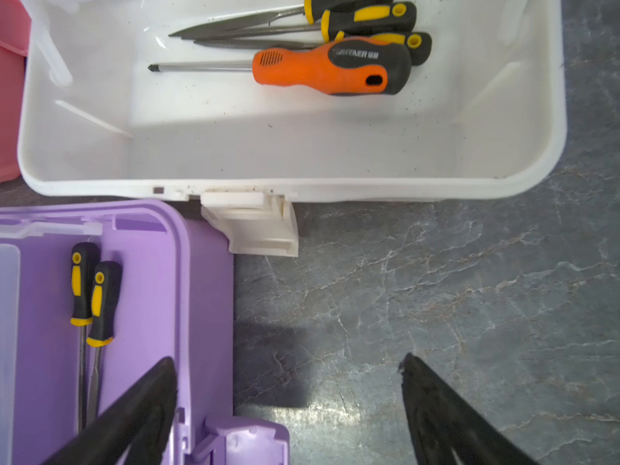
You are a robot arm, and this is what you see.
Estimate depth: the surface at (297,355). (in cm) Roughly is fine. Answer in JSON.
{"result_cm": 19}
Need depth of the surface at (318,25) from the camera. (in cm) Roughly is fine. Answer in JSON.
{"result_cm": 19}
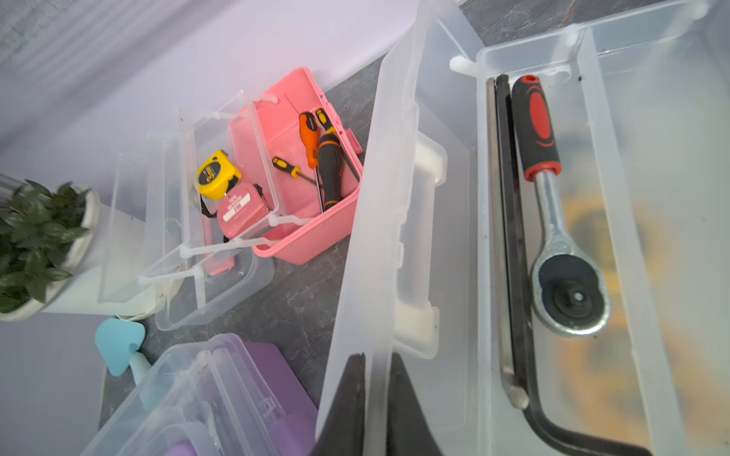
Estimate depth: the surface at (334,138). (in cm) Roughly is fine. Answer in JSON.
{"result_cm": 38}
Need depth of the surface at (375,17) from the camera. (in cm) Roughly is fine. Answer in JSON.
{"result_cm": 44}
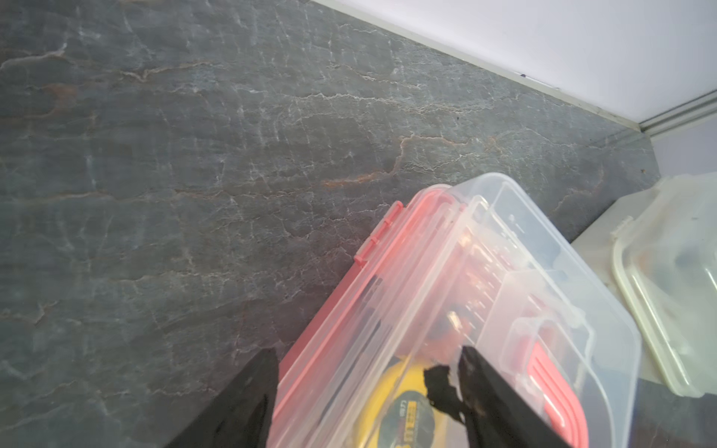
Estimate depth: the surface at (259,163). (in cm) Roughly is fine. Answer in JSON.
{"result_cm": 21}
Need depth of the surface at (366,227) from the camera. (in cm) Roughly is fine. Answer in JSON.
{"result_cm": 24}
